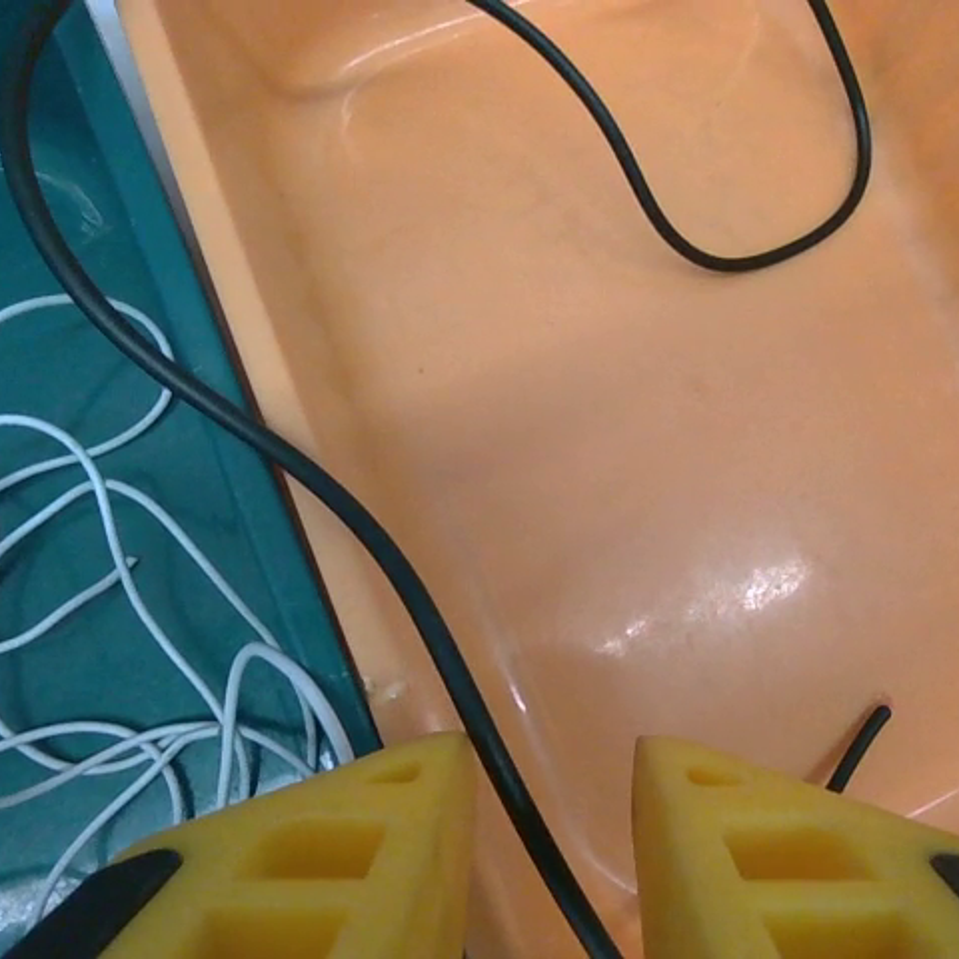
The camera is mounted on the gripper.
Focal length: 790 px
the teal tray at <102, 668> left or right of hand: Left.
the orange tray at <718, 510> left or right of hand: Right.
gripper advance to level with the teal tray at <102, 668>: 5.4 cm.
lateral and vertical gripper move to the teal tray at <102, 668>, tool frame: Left: 9.0 cm / down: 2.9 cm.
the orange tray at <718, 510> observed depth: 17.5 cm.
